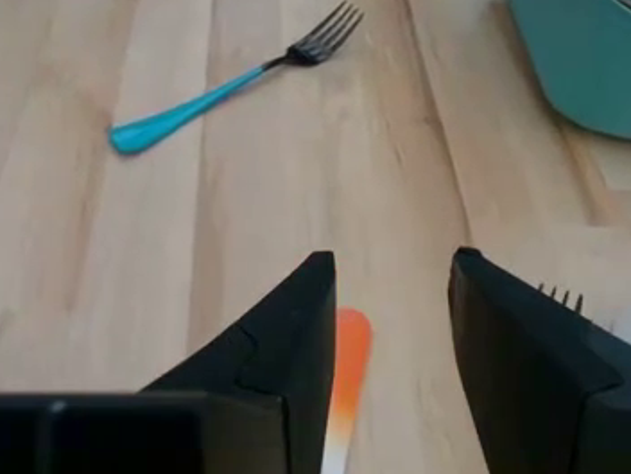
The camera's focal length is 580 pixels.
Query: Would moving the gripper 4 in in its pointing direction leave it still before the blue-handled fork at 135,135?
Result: yes
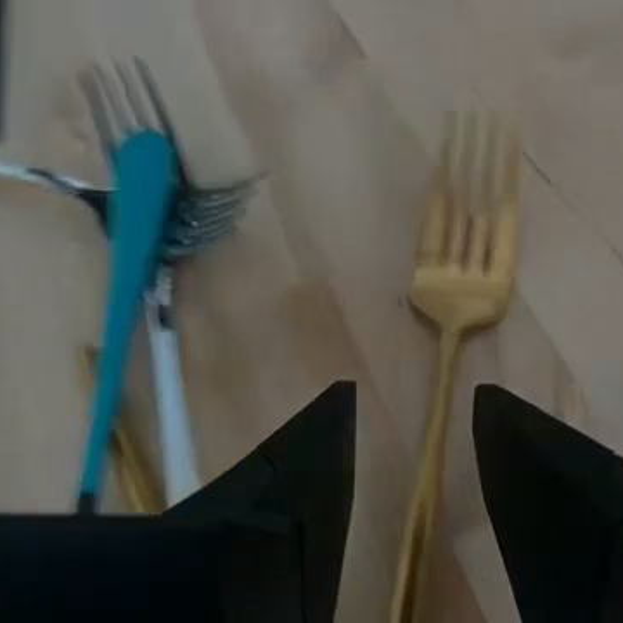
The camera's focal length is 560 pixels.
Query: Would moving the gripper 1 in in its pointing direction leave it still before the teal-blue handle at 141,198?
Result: yes
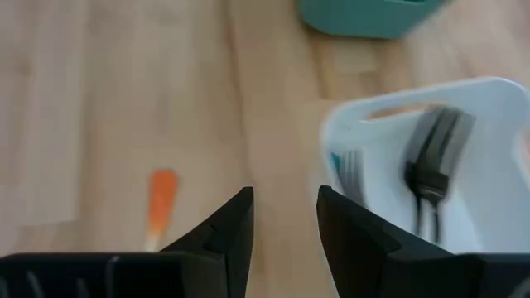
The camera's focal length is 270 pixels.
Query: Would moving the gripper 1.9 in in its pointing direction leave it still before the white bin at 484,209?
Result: yes
